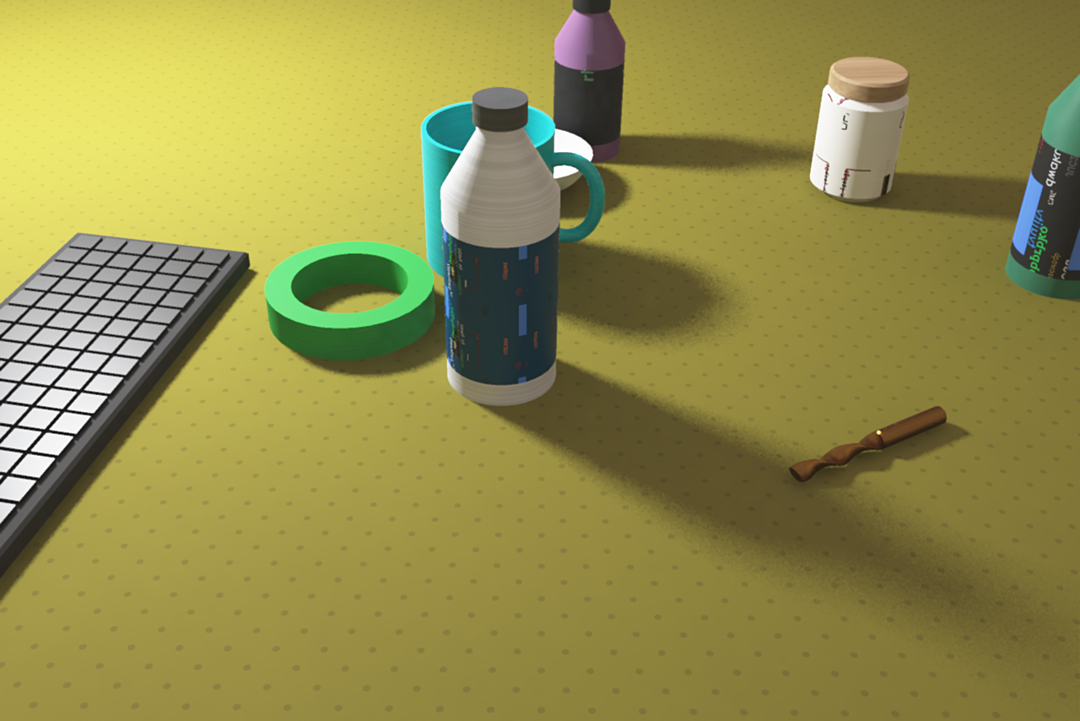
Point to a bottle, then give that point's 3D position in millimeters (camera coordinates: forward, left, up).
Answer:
(500, 258), at (658, 21, 56)

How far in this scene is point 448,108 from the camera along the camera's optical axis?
32.75 inches

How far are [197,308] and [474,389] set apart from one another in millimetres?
198

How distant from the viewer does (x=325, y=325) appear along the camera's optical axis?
74.1 centimetres

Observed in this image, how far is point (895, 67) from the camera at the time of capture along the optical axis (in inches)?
35.82

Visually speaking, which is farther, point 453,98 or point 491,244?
point 453,98

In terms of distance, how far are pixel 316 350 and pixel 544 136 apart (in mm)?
220

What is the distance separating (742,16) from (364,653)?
3.090ft

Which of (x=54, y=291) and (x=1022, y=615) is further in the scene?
(x=54, y=291)

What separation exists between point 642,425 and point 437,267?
0.215m

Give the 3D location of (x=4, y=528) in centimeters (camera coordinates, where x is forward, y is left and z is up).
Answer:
(60.3, 26.9, -8.4)

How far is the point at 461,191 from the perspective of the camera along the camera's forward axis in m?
0.650

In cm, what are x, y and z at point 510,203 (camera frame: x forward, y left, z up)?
(64.4, 1.6, 8.4)

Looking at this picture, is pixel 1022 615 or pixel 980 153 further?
pixel 980 153

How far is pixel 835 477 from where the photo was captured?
2.184 feet

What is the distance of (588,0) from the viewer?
3.043 ft

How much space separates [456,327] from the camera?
0.698 m

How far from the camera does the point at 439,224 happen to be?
81.5 cm
